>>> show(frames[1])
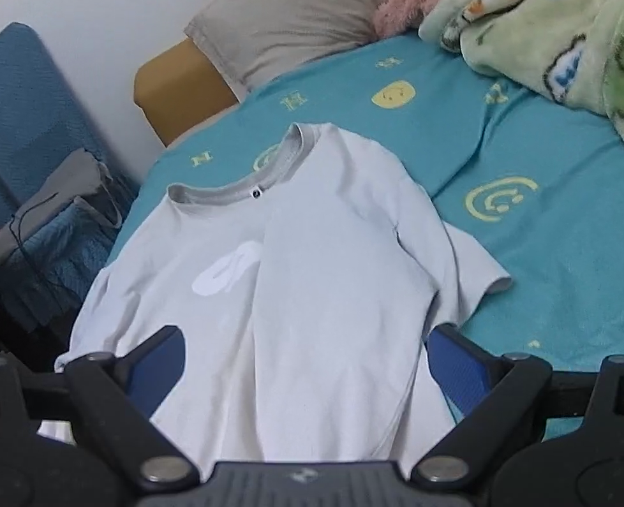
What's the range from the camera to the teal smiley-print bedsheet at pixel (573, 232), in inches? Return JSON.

{"value_in": 13.5}

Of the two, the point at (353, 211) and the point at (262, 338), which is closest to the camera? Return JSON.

{"value": "point at (262, 338)"}

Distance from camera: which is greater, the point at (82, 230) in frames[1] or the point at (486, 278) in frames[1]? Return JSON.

{"value": "point at (82, 230) in frames[1]"}

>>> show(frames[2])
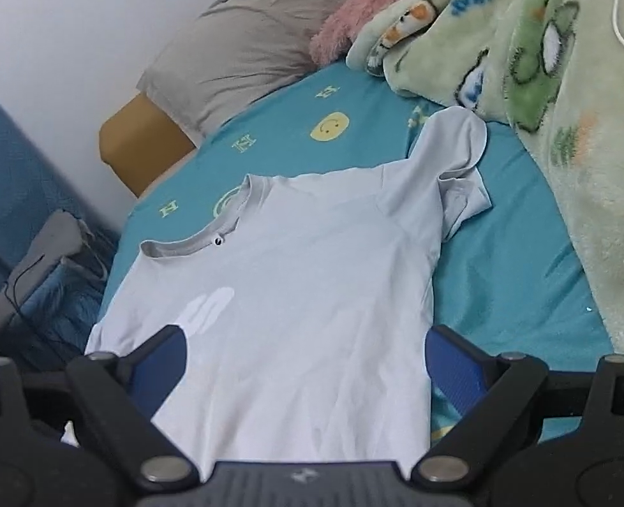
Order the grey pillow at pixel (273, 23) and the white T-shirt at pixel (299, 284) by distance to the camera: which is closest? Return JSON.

{"value": "white T-shirt"}

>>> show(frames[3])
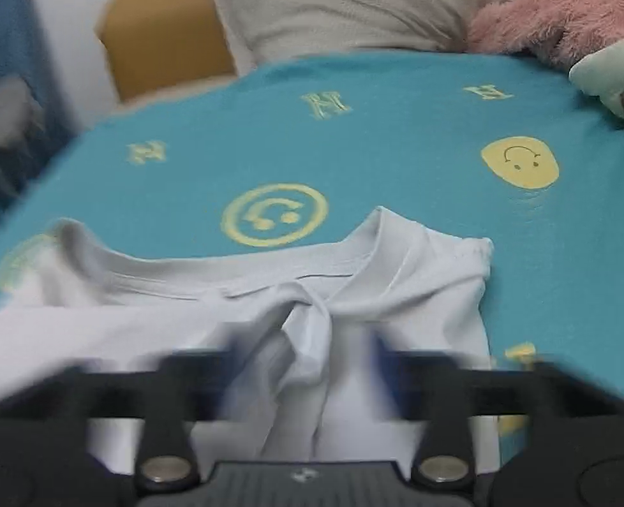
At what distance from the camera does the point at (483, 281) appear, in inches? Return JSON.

{"value_in": 7.5}

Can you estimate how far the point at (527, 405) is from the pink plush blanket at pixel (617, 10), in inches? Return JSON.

{"value_in": 18.9}

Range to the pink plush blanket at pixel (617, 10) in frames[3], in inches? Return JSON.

{"value_in": 14.3}

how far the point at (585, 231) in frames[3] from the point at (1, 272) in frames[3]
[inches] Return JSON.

{"value_in": 17.5}

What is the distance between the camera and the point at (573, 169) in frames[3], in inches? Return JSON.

{"value_in": 13.2}

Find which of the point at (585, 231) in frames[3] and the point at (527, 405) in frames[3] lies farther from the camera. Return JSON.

{"value": "point at (585, 231) in frames[3]"}

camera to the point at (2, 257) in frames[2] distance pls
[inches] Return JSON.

{"value_in": 52.4}

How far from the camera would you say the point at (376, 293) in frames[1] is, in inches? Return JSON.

{"value_in": 13.4}

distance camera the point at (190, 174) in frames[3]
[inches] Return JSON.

{"value_in": 16.1}

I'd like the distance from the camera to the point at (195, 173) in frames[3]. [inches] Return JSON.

{"value_in": 16.2}

